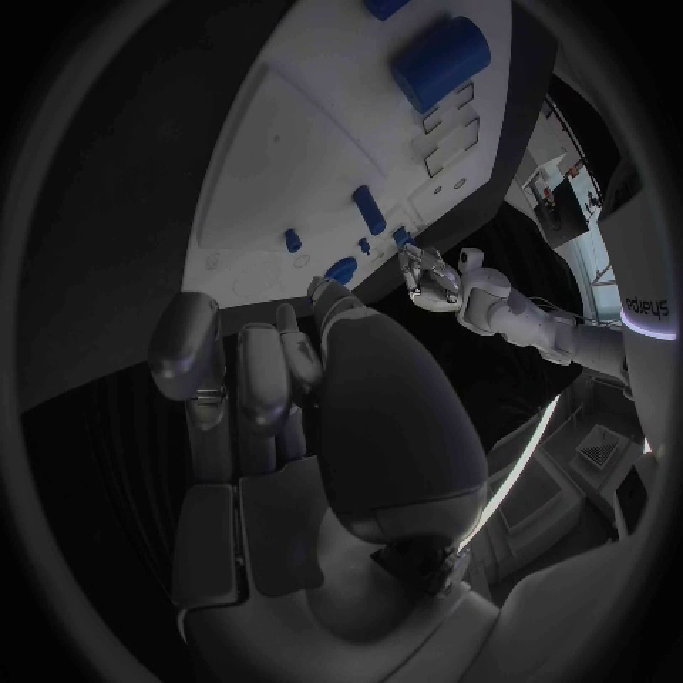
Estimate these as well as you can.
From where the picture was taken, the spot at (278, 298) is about 30 cm away.
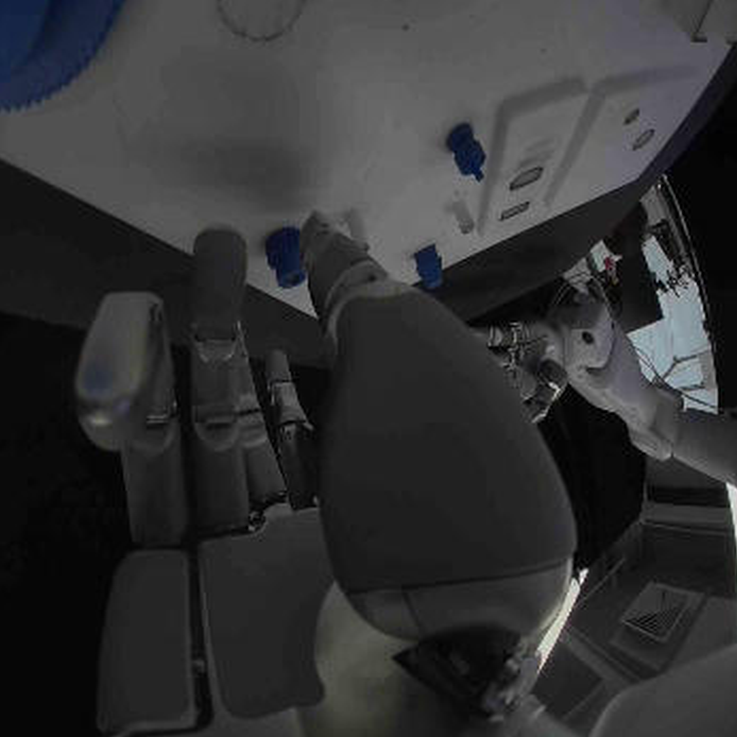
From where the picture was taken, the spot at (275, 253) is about 13 cm away.
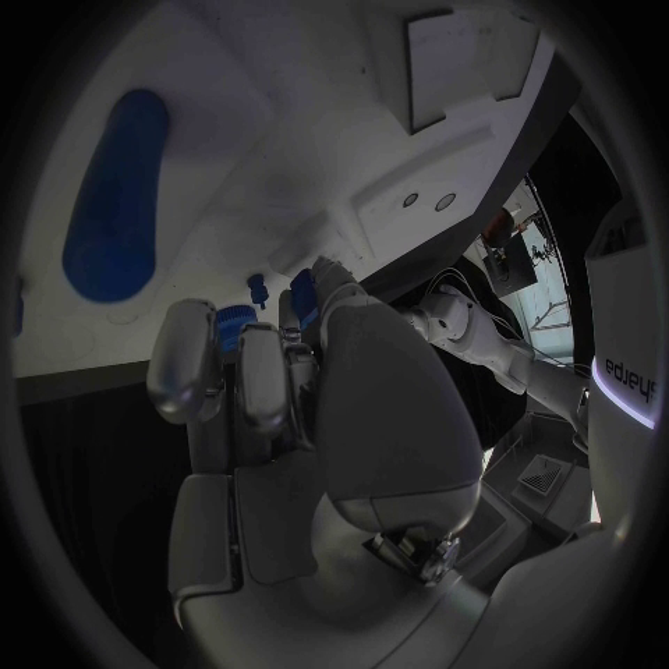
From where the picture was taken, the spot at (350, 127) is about 6 cm away.
